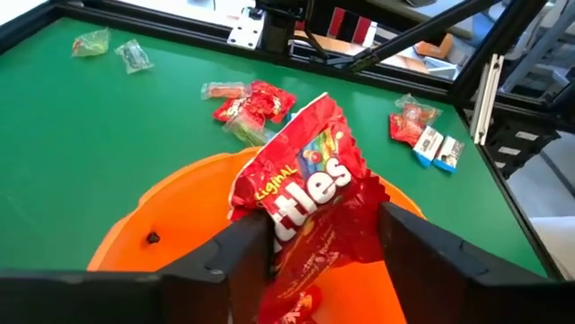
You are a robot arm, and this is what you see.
Pick the nearer of the shiny red candy packet located at column 301, row 188 and the point at column 451, row 148. shiny red candy packet located at column 301, row 188
If I'm looking through this camera, how far away is the point at column 539, row 264 in mm? Digits only. 340
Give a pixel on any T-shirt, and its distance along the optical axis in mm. Can't see any T-shirt
